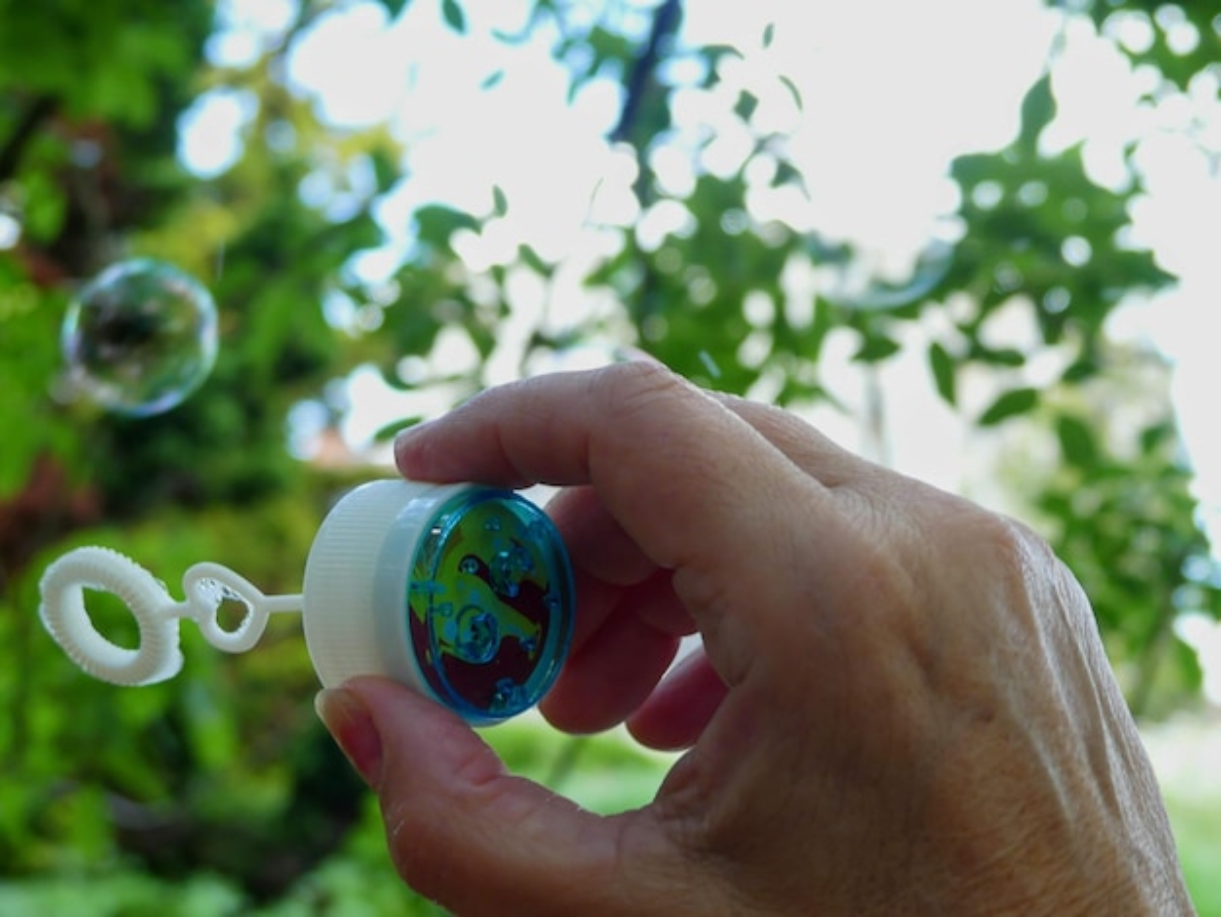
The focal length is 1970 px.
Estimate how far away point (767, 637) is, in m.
0.29
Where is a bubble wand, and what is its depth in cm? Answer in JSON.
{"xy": [363, 598], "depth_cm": 30.9}
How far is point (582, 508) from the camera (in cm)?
36.1
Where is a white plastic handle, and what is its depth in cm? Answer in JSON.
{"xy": [149, 613], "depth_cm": 32.6}
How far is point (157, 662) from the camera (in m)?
0.33
